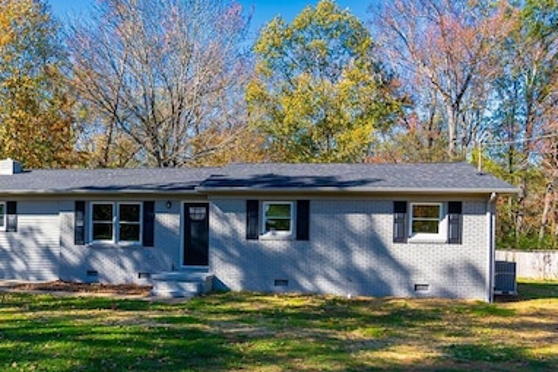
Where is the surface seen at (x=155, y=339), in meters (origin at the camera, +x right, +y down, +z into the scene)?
(-1.69, 2.09, 6.30)

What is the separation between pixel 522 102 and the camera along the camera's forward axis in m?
25.4

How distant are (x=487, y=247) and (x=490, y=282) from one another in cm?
85

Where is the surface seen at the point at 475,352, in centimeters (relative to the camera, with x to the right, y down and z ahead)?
(259, 222, 638)

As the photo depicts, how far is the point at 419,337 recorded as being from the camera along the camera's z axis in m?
7.30

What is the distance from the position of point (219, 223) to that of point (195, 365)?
7257mm

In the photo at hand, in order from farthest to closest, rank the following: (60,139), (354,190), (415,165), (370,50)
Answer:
(370,50)
(60,139)
(415,165)
(354,190)

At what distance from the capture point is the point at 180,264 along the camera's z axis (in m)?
13.0

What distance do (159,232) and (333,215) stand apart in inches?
190

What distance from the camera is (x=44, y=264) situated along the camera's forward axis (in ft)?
44.6

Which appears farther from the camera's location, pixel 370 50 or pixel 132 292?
pixel 370 50

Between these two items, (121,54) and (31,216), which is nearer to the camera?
(31,216)

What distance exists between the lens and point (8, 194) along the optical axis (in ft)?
45.2

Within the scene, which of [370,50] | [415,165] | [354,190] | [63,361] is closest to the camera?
[63,361]

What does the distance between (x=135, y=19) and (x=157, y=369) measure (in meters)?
19.9

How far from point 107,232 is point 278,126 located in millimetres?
13289

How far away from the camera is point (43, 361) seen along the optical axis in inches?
198

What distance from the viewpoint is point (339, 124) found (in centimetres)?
2463

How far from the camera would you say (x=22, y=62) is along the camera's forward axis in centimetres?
2103

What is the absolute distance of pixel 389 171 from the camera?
13.5 m

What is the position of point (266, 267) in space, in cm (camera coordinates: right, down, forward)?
(-33, 211, 1214)

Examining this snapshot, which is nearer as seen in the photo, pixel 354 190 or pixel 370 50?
pixel 354 190

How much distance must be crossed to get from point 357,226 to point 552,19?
19508 mm
